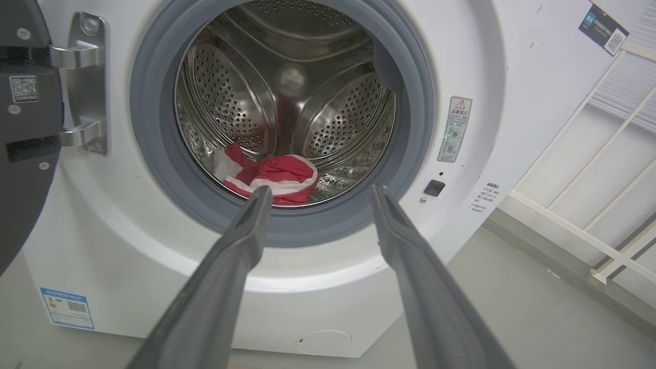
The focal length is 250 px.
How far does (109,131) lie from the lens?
264mm

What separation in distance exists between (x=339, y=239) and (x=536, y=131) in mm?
287

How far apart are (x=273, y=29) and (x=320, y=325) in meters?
0.615

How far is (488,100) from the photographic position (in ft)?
0.917

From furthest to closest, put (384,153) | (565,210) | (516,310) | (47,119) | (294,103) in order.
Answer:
(565,210)
(516,310)
(294,103)
(384,153)
(47,119)

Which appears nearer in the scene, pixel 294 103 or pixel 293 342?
pixel 293 342

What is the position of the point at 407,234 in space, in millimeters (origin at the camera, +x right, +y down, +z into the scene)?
(24, 17, 76)

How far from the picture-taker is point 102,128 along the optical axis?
0.851 feet

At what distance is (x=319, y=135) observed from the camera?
696mm

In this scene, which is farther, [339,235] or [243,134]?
[243,134]

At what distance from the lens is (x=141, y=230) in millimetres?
336

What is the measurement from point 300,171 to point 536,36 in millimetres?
393

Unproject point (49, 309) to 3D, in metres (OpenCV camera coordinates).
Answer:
(-0.458, 0.219, 0.389)

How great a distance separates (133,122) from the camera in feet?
0.864

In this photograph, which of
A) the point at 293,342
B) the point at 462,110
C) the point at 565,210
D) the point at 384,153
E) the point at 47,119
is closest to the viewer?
the point at 47,119

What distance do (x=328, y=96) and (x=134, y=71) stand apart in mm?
459

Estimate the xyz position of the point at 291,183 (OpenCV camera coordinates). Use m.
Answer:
(-0.064, 0.011, 0.464)

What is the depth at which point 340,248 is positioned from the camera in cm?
39.4

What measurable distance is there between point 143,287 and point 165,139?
0.242m

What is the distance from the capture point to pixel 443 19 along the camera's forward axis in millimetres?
238

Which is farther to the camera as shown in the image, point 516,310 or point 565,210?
point 565,210

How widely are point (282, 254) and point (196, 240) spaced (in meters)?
0.124

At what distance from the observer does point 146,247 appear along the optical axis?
13.30 inches
